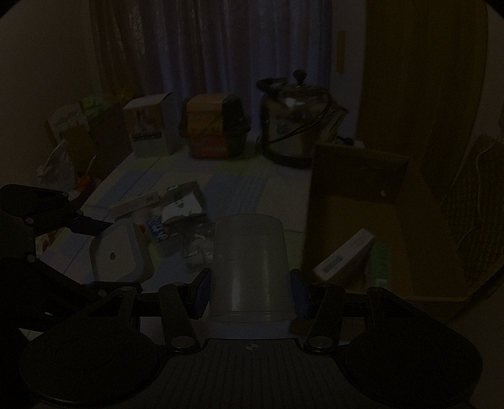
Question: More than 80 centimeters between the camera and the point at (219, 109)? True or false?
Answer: False

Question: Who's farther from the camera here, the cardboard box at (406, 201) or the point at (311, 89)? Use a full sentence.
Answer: Of the cardboard box at (406, 201) and the point at (311, 89), the one farther from the camera is the point at (311, 89).

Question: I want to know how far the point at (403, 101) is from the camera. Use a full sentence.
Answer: Looking through the camera, the point at (403, 101) is about 59.6 centimeters away.

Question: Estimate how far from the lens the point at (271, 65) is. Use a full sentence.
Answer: From the viewpoint of this photo, the point at (271, 65) is 131.8 centimeters away.

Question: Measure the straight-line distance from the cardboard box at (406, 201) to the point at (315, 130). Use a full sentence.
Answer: The cardboard box at (406, 201) and the point at (315, 130) sit about 27.3 centimeters from each other.

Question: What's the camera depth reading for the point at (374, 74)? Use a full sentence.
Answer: Measured from the camera, the point at (374, 74) is 56.9 centimeters away.

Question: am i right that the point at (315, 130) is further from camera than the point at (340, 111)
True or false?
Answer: True

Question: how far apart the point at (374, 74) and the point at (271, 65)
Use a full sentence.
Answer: Taking depth into account, the point at (374, 74) and the point at (271, 65) are 96.7 centimeters apart.

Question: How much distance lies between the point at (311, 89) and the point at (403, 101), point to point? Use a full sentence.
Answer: Taking depth into account, the point at (311, 89) and the point at (403, 101) are 39.8 centimeters apart.

